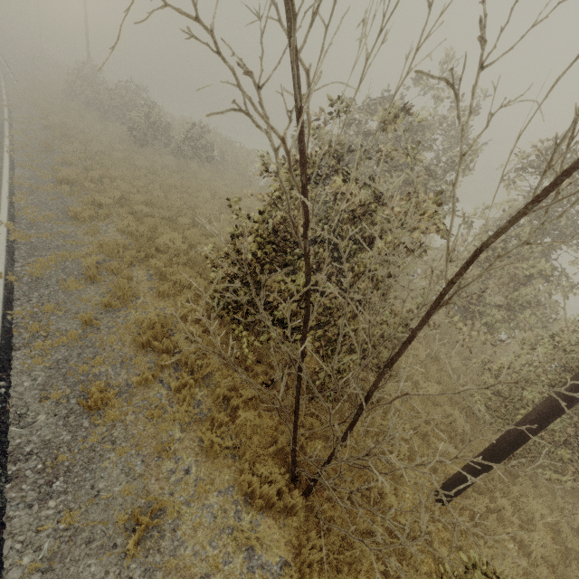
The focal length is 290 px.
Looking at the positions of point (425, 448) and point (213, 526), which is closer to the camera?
point (213, 526)

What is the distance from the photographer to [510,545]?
219 inches

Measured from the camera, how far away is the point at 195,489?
482cm

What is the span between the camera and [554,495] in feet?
21.7

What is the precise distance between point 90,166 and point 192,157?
776 centimetres

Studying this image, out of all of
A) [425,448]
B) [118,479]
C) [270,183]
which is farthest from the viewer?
[270,183]

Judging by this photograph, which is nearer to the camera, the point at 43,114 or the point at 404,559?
the point at 404,559

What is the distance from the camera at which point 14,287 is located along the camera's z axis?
24.1 ft

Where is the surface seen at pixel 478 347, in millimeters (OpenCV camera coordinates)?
(6826, 2112, 10477)

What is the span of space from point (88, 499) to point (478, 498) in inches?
290

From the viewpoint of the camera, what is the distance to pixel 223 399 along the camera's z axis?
6402mm

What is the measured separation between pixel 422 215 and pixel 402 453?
5.17 metres

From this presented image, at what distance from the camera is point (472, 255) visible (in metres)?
2.55

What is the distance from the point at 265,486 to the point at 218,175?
1906 centimetres

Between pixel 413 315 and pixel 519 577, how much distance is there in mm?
5702

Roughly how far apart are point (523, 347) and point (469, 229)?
12.6 feet

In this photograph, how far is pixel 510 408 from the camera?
6164mm

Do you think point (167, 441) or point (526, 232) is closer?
point (167, 441)

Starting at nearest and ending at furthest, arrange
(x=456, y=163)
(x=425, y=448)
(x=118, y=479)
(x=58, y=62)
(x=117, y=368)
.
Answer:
(x=118, y=479) → (x=117, y=368) → (x=425, y=448) → (x=456, y=163) → (x=58, y=62)

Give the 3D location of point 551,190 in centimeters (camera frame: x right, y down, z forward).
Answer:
(189, -71, 208)

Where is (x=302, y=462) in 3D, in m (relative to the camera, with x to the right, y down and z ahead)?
(0.25, 3.29, 5.50)
